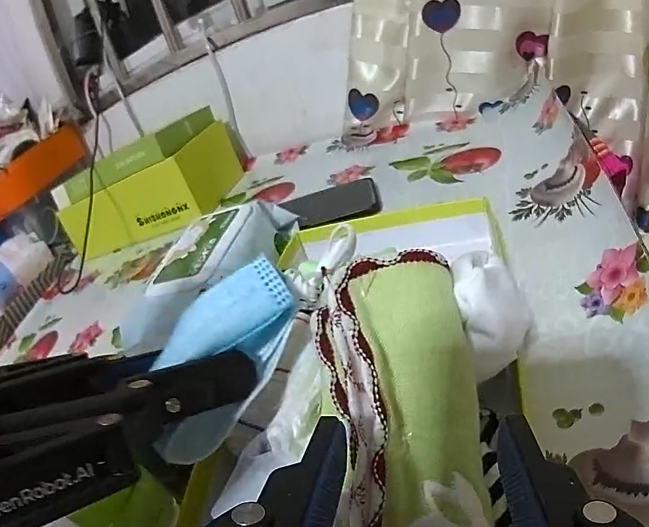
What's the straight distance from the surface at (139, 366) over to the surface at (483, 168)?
37.3cm
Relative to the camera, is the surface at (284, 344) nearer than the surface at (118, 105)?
yes
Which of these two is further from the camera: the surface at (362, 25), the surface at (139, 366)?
the surface at (362, 25)
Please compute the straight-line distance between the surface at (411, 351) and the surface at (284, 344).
5.2cm
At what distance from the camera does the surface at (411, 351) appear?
14.5cm
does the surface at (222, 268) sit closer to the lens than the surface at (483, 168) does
yes
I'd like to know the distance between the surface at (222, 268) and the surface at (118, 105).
61.5cm
